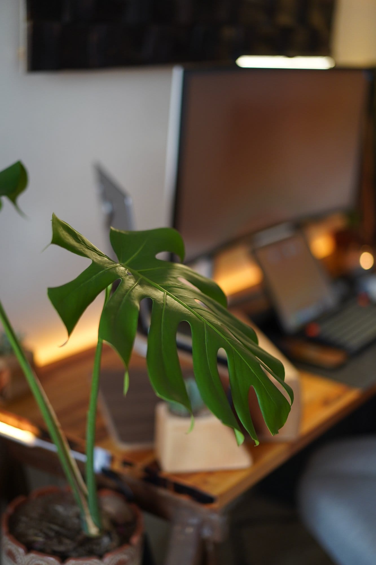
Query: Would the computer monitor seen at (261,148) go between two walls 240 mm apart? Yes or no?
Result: no
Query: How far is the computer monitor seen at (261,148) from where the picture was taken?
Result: 214.0 cm
